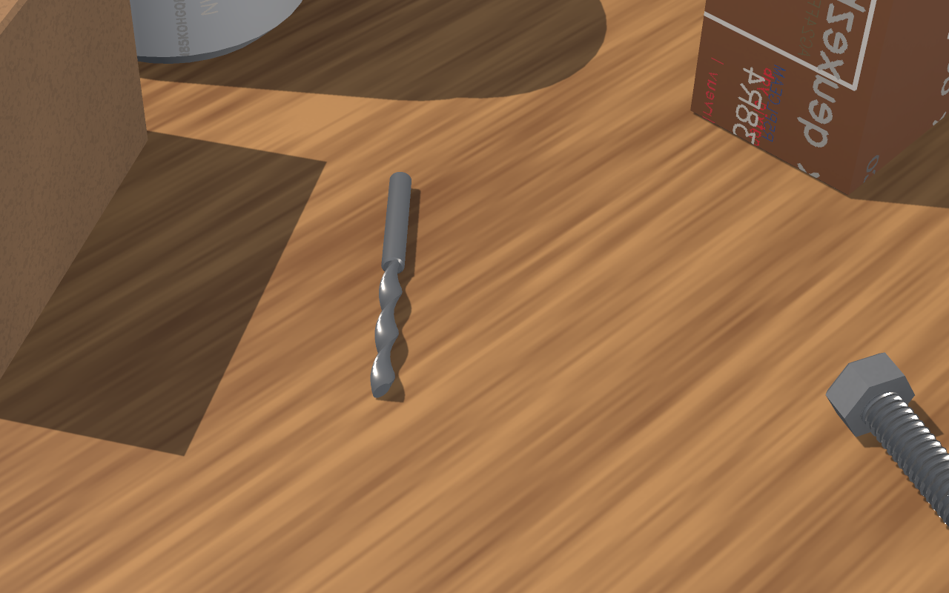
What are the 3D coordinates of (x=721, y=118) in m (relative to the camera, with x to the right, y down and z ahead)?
(0.052, -0.037, 0.356)

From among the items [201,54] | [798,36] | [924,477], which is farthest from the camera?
[201,54]

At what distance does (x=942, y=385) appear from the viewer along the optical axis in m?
0.305

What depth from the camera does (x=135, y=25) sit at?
35.6 cm

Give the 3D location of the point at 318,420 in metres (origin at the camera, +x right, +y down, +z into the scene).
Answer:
(-0.027, 0.021, 0.295)

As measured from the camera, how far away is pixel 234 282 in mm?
320

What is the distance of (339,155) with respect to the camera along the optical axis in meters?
0.348

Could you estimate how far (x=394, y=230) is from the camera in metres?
0.325

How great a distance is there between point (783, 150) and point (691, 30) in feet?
0.160

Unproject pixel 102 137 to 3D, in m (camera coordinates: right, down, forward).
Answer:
(-0.071, -0.030, 0.325)

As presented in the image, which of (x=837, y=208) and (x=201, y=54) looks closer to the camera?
(x=837, y=208)

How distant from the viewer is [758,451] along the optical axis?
292 mm

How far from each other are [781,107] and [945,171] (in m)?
0.038

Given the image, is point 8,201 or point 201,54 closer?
point 8,201

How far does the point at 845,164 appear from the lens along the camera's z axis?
1.110 feet

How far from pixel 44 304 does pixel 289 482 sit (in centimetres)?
6.3

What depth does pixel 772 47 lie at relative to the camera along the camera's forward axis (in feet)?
1.104

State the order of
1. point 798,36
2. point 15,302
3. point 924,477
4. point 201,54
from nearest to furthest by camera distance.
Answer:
point 924,477 < point 15,302 < point 798,36 < point 201,54

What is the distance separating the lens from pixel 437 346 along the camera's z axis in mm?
309

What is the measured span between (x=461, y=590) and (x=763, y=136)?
0.129 metres

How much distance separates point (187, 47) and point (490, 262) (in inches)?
3.37

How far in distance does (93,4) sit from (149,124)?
48mm
